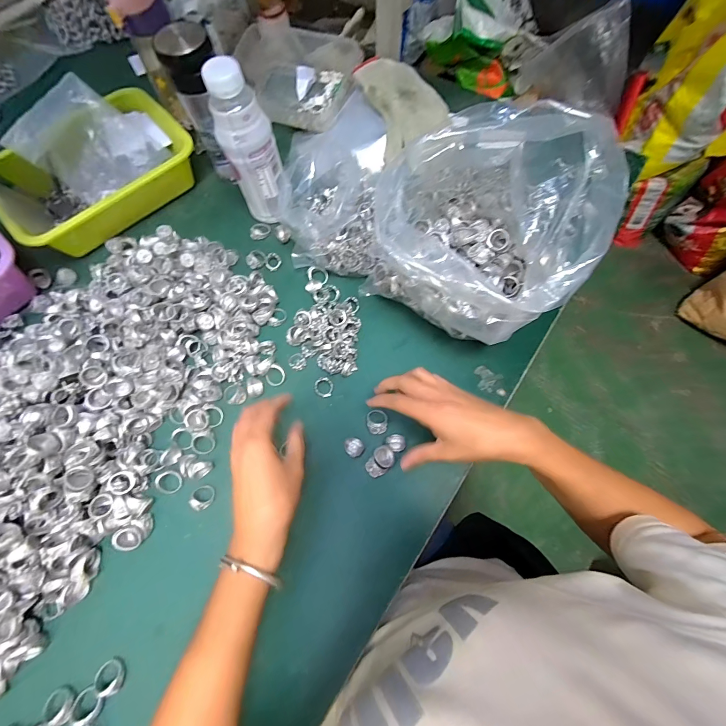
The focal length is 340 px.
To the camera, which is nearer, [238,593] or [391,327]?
[238,593]

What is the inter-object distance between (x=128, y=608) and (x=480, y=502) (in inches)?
35.76

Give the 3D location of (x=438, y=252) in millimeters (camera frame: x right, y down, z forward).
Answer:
(87, -128, 397)

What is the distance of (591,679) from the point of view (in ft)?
0.563

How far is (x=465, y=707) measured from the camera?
0.605 feet

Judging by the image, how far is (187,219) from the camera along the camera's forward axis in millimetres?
528

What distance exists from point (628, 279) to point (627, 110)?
0.603 meters

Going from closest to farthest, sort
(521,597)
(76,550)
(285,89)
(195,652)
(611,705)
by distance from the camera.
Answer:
(611,705), (521,597), (195,652), (76,550), (285,89)

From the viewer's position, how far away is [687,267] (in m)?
1.360

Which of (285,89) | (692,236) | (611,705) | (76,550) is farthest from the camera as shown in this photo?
(692,236)

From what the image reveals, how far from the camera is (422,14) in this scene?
59.29 inches

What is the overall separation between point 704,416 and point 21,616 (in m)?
1.743

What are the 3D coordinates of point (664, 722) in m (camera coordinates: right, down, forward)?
(0.132, 0.157, 0.150)

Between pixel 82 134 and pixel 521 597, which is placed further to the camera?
pixel 82 134

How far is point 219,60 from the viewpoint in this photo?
356mm

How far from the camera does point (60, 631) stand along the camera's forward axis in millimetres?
358

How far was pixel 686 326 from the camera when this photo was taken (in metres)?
1.254

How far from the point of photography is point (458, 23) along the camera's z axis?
1111 mm

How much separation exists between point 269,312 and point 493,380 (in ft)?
0.997

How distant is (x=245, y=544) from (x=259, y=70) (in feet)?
2.517

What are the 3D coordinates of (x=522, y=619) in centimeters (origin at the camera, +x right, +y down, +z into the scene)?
(9.6, 15.5, 20.7)

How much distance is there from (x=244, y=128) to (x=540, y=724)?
0.547 m

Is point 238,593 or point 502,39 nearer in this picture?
point 238,593
